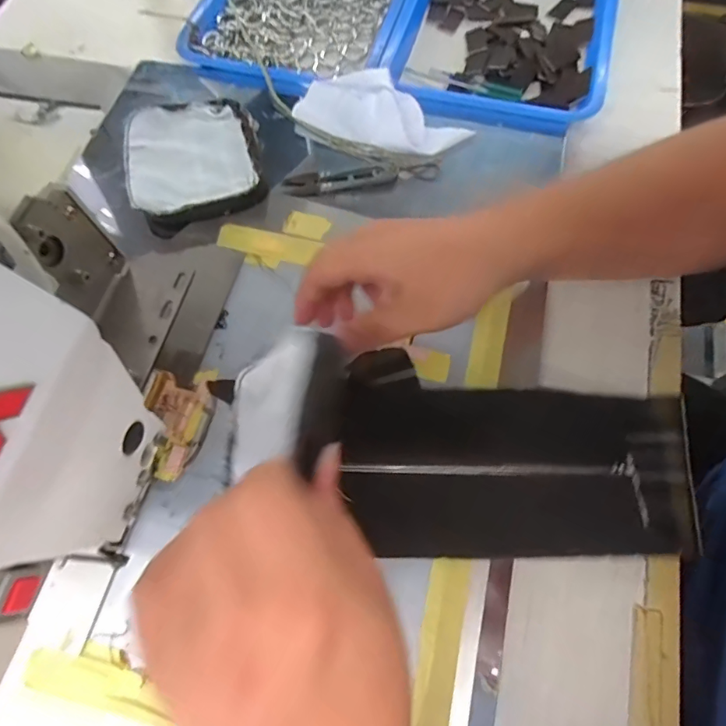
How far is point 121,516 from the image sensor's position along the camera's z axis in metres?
0.239

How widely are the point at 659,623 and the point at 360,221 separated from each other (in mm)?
373

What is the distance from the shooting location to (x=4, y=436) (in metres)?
0.149

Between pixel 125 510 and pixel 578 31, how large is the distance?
0.637m

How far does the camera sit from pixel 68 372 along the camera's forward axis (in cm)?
17.6

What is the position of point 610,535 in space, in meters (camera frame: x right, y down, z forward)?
(0.168, 0.117, 0.319)

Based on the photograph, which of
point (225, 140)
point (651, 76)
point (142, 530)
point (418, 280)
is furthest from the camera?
point (651, 76)

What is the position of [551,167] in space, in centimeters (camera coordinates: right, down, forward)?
(17.6, -18.2, 43.7)

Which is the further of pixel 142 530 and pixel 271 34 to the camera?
pixel 271 34

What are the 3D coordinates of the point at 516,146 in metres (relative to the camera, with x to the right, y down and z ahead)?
(0.146, -0.205, 0.444)

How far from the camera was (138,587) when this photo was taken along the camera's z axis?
0.177 meters

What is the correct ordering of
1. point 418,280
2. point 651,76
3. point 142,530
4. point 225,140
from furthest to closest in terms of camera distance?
point 651,76 > point 225,140 > point 142,530 > point 418,280

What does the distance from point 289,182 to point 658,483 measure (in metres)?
0.390

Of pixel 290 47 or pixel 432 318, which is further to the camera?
pixel 290 47

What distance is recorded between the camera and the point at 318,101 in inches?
18.10

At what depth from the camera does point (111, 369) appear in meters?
0.206

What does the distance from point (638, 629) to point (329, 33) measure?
0.638 metres

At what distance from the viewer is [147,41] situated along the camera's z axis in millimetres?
655

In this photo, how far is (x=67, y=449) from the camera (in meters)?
0.190

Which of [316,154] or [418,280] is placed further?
[316,154]

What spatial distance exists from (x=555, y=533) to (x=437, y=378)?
0.133 metres

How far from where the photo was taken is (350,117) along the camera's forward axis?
17.60 inches

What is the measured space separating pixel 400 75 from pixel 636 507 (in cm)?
47.1
